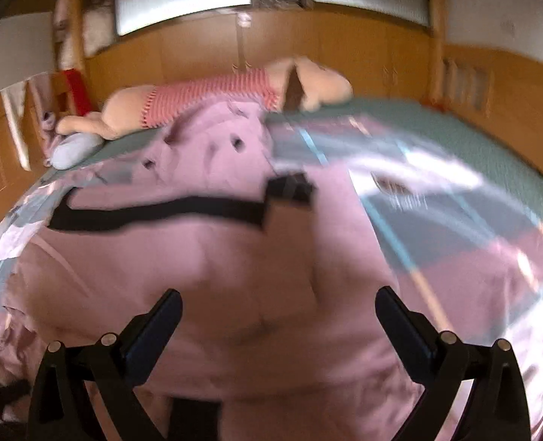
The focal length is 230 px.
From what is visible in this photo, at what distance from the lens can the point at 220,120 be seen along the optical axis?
0.51 metres

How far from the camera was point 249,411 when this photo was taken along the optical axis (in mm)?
114

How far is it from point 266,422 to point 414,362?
0.340 ft

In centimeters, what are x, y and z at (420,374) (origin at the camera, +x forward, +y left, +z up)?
(5.5, -5.1, -5.4)

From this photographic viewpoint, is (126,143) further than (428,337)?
Yes

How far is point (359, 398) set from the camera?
0.10 metres

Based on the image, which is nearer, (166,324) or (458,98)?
(166,324)

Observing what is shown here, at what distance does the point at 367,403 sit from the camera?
0.323 ft

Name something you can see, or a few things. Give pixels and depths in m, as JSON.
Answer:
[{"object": "buttoned collar", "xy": [222, 143], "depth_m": 0.357}]

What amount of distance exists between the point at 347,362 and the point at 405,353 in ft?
0.24

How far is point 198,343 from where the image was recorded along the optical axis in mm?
147

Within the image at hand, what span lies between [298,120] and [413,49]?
96.7 centimetres

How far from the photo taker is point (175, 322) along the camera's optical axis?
0.10 metres

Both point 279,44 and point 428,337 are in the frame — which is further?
point 279,44

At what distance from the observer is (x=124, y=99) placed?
743 mm

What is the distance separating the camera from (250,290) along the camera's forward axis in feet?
0.57

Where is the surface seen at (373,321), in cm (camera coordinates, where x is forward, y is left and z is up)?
(15.1, -7.6, -7.6)

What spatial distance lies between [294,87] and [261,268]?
75.4 centimetres
